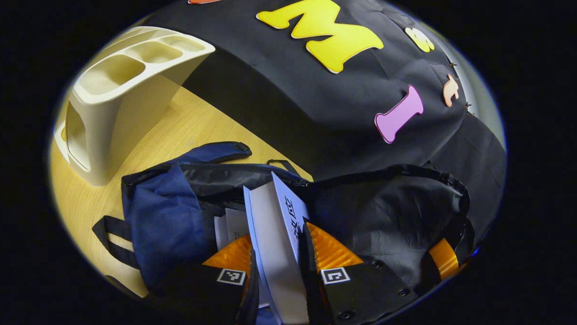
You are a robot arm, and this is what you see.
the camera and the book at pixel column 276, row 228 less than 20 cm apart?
yes
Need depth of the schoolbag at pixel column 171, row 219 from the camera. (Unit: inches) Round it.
6 in
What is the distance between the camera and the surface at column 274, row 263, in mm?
92 mm
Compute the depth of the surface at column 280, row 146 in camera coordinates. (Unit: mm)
551 mm
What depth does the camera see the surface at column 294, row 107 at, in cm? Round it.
43 cm
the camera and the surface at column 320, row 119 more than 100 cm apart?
no
